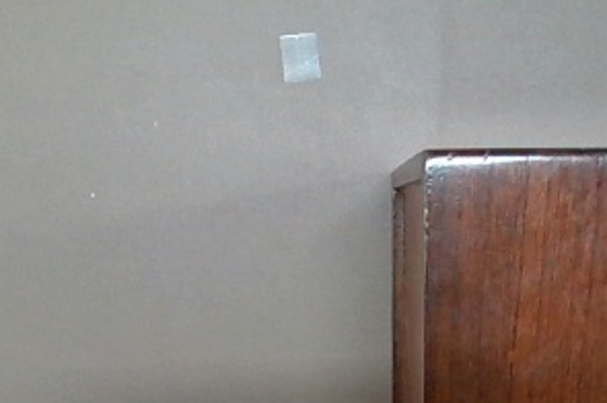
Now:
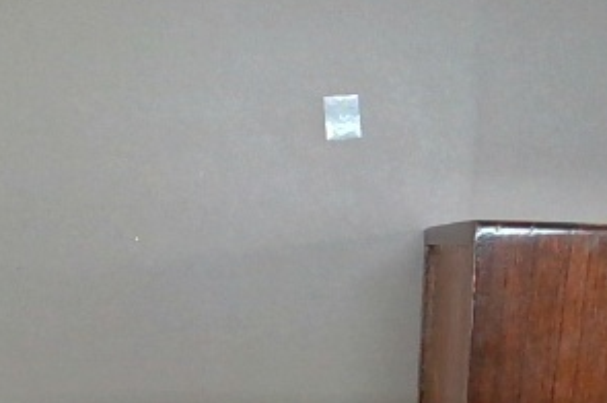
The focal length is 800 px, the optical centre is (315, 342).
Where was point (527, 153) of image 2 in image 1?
[497, 87]
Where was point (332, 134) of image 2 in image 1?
[290, 76]
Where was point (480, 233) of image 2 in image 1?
[431, 163]
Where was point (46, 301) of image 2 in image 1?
[2, 264]
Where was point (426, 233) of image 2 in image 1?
[393, 175]
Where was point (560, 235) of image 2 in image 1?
[517, 162]
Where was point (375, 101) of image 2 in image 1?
[334, 39]
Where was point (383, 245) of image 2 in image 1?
[349, 191]
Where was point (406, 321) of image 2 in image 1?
[376, 270]
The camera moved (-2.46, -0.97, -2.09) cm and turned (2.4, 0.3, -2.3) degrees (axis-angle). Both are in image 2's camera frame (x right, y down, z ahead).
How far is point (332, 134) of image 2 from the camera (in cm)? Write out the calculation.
In image 1: (290, 76)
Lens distortion: small
Without the rotation = (290, 76) rotated by (-2.4, -0.3, 2.3) degrees = (296, 112)
Parallax in x = 296 - 332 = -36 px
Pixels from centre = 296 - 315 = -19 px
Depth = (focal length · move right - pixels from centre · move ahead) / parallax = (800 · (-2.46) - (-19) · (-2.09)) / (-36) = (-1968 - 39.71) / (-36) = -2007.71 / (-36) = 55.8 cm
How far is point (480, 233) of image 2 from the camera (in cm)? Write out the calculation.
In image 1: (431, 163)
Lens distortion: small
Without the rotation = (431, 163) rotated by (-2.4, -0.3, 2.3) degrees = (432, 203)
Parallax in x = 432 - 480 = -48 px
Pixels from centre = 432 - 315 = 117 px
Depth = (focal length · move right - pixels from centre · move ahead) / parallax = (800 · (-2.46) - 117 · (-2.09)) / (-48) = (-1968 - (-244.53)) / (-48) = -1723.47 / (-48) = 35.9 cm
